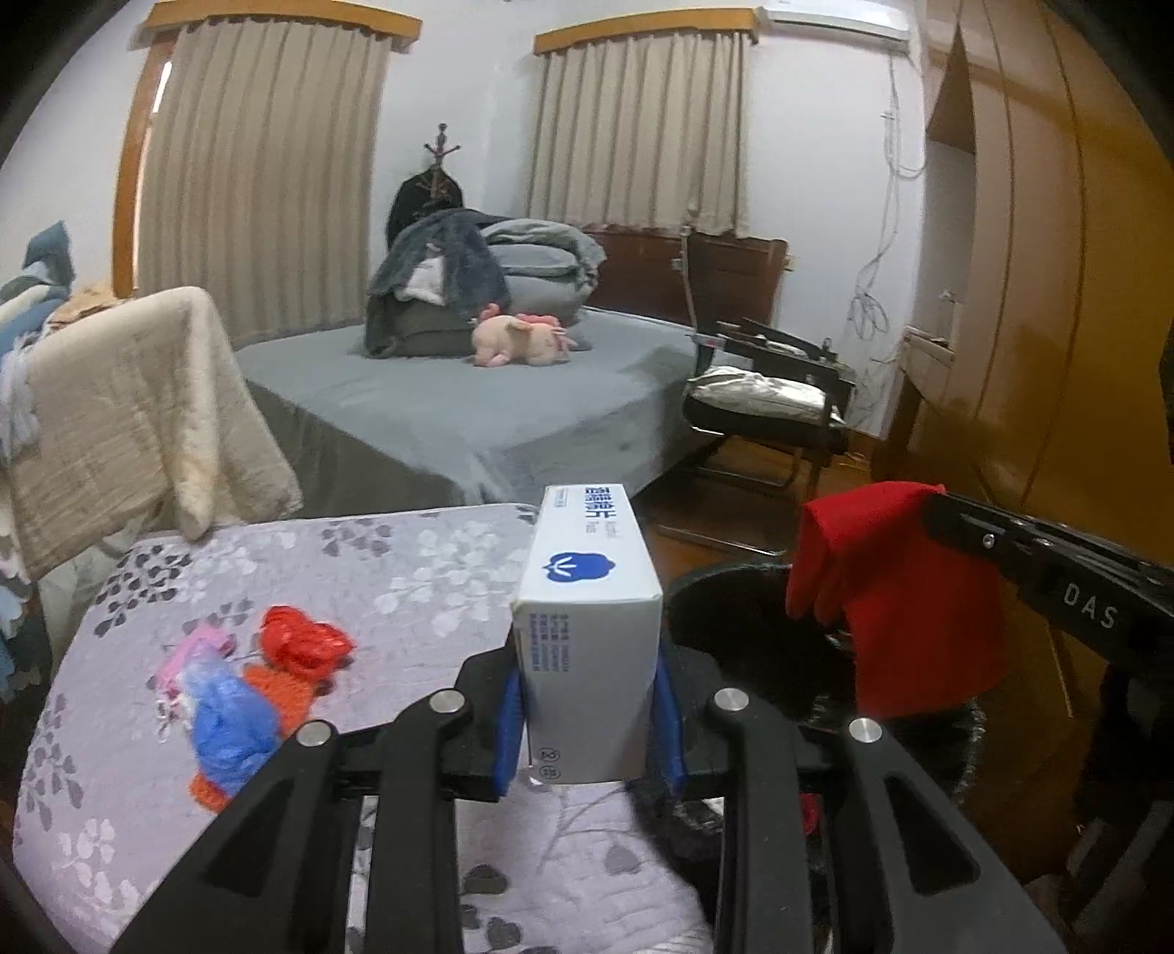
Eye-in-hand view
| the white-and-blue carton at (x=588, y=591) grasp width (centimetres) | 2.9 |
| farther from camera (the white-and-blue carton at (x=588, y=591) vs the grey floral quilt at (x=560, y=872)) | grey floral quilt |
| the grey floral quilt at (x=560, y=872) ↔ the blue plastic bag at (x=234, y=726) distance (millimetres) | 213 |
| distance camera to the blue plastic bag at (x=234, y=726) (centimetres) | 18.4 |
